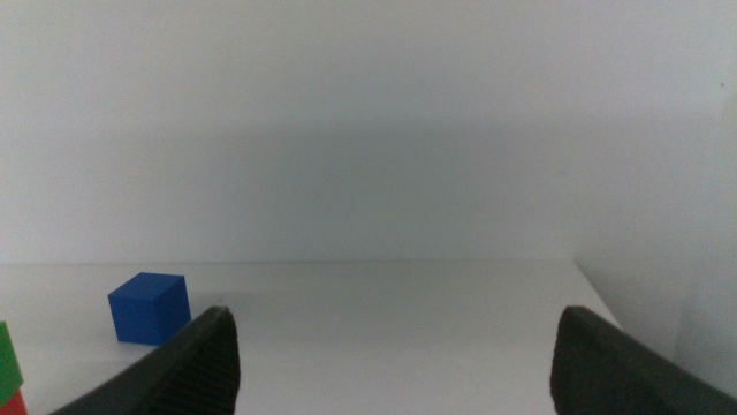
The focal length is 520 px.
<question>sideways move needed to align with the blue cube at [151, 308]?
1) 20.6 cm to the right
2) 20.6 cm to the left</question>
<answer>2</answer>
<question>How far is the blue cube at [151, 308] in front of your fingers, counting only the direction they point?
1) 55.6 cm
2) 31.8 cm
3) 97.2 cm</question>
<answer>2</answer>
